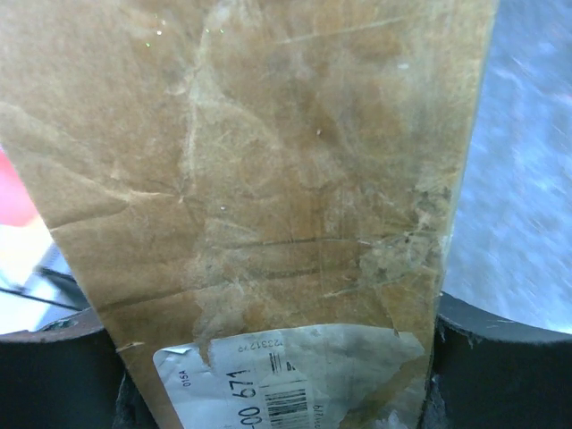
Distance of the surface at (296,398) from the lens (inches)? Roughly is fine.
Around 3 inches.
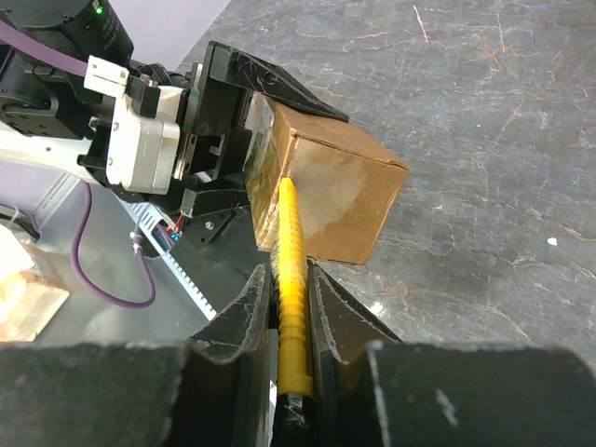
Distance of the surface at (104,313) from the lens (inches)? Roughly is fine.
Around 21 inches.
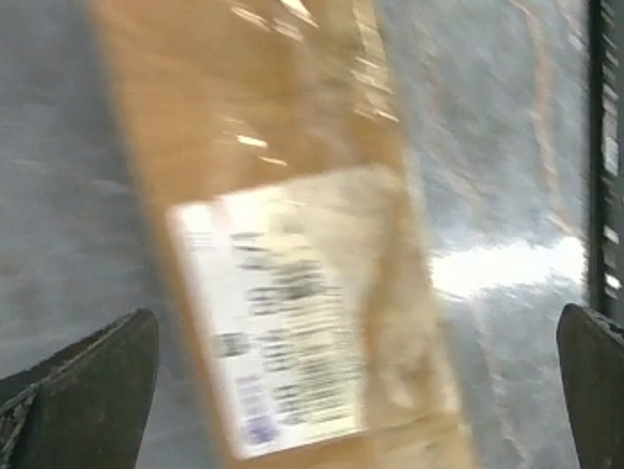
Distance of the surface at (439,173) from the lens (inches)? Roughly is fine.
Around 10 inches.
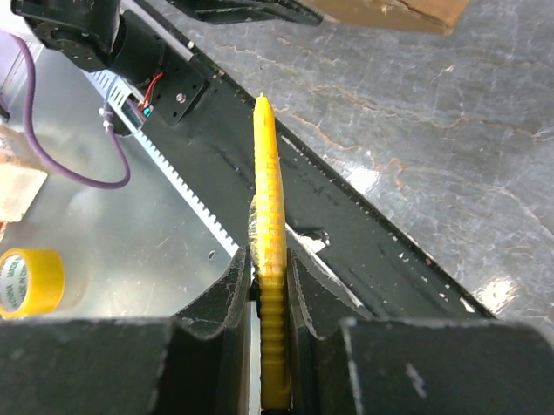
Distance of the surface at (477,316) from the lens (inches)? Roughly is fine.
Around 10 inches.
